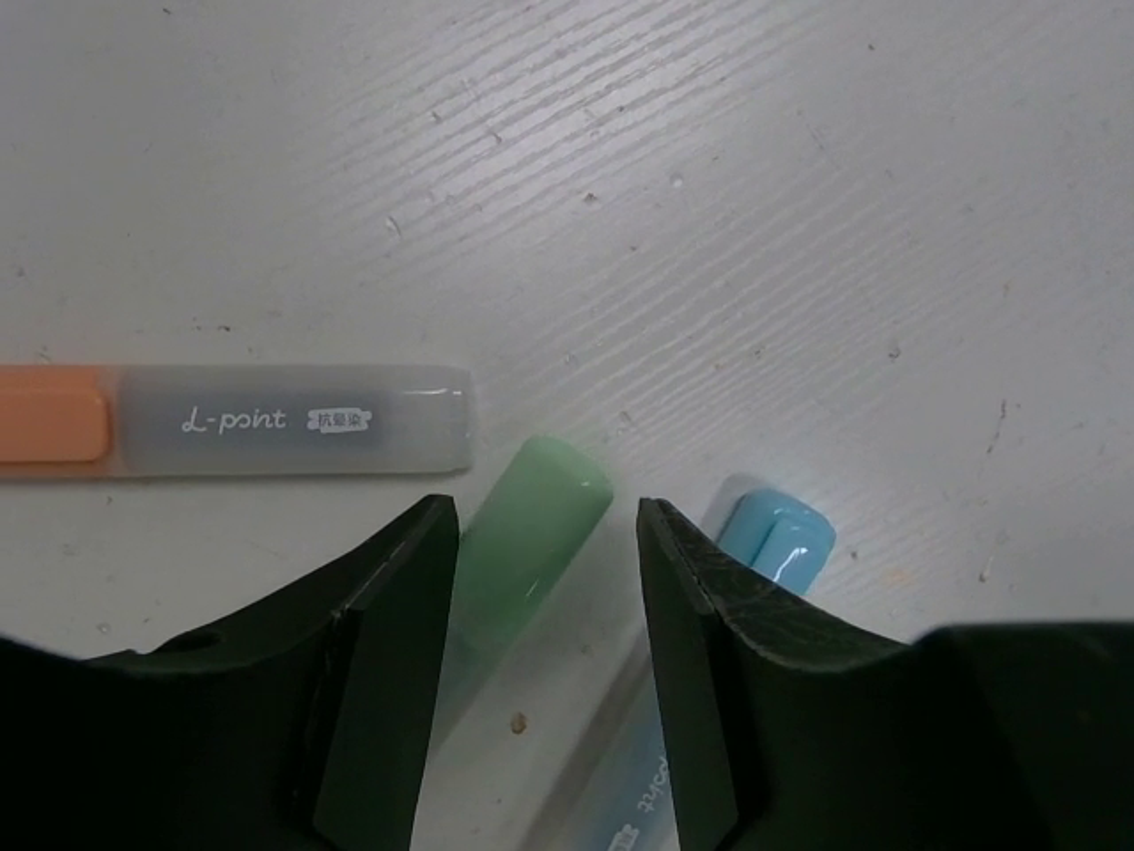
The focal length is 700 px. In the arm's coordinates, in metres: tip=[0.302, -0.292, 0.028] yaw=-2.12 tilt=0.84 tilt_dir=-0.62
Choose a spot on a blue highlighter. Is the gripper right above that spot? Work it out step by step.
Blue highlighter: pixel (773, 539)
Going straight down, the gripper lands at: (544, 508)
Gap right in the image ~ 0.051 m
Gap up in the image ~ -0.007 m
Image right, in the arm's axes = (cos(yaw), sin(yaw)) = (cos(-2.12), sin(-2.12)) = (-0.522, -0.853)
Image up, in the arm's axes = (-sin(yaw), cos(yaw)) = (0.853, -0.522)
Move = gap right * image right + gap up * image up = 0.051 * (-0.522, -0.853) + (-0.007) * (0.853, -0.522) = (-0.033, -0.040) m
Goal = tip + move = (0.302, -0.292) + (-0.033, -0.040) = (0.269, -0.332) m
Length of the move = sqrt((-0.033)**2 + (-0.040)**2) = 0.052 m
Lined up (within 0.02 m)? 0.052 >= 0.02, so no
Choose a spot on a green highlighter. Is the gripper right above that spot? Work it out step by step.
Green highlighter: pixel (532, 532)
Going straight down, the gripper lands at: (544, 508)
Gap right in the image ~ -0.003 m
Gap up in the image ~ -0.005 m
Image right, in the arm's axes = (cos(yaw), sin(yaw)) = (cos(-2.12), sin(-2.12)) = (-0.522, -0.853)
Image up, in the arm's axes = (-sin(yaw), cos(yaw)) = (0.853, -0.522)
Move = gap right * image right + gap up * image up = -0.003 * (-0.522, -0.853) + (-0.005) * (0.853, -0.522) = (-0.003, 0.005) m
Goal = tip + move = (0.302, -0.292) + (-0.003, 0.005) = (0.299, -0.287) m
Length of the move = sqrt((-0.003)**2 + 0.005**2) = 0.006 m
Lined up (within 0.02 m)? 0.006 < 0.02, so yes
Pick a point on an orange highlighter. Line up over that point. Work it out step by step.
Orange highlighter: pixel (57, 426)
Going straight down, the gripper lands at: (544, 508)
Gap right in the image ~ -0.097 m
Gap up in the image ~ 0.019 m
Image right, in the arm's axes = (cos(yaw), sin(yaw)) = (cos(-2.12), sin(-2.12)) = (-0.522, -0.853)
Image up, in the arm's axes = (-sin(yaw), cos(yaw)) = (0.853, -0.522)
Move = gap right * image right + gap up * image up = -0.097 * (-0.522, -0.853) + 0.019 * (0.853, -0.522) = (0.067, 0.073) m
Goal = tip + move = (0.302, -0.292) + (0.067, 0.073) = (0.369, -0.219) m
Length of the move = sqrt(0.067**2 + 0.073**2) = 0.099 m
Lined up before the move (within 0.02 m)? 0.099 >= 0.02, so no
